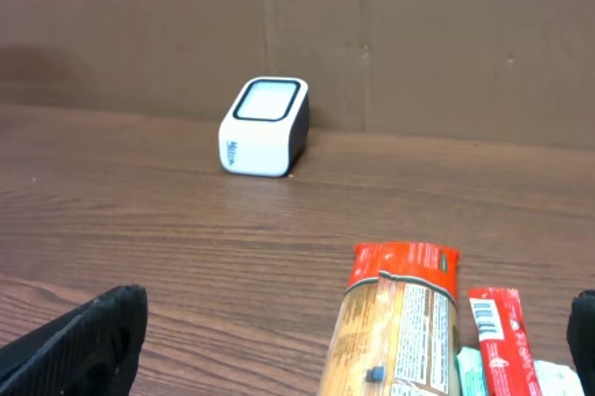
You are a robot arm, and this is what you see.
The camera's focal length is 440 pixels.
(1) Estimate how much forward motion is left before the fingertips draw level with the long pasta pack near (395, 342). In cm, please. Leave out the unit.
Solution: 12.2
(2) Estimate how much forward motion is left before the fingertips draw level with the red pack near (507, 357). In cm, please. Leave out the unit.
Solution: 10.7
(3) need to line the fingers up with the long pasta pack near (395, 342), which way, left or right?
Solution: right
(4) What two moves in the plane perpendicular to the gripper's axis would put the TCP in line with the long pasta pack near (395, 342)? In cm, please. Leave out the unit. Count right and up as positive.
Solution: [2.1, -14.5]
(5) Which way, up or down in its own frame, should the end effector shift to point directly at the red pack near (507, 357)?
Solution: down
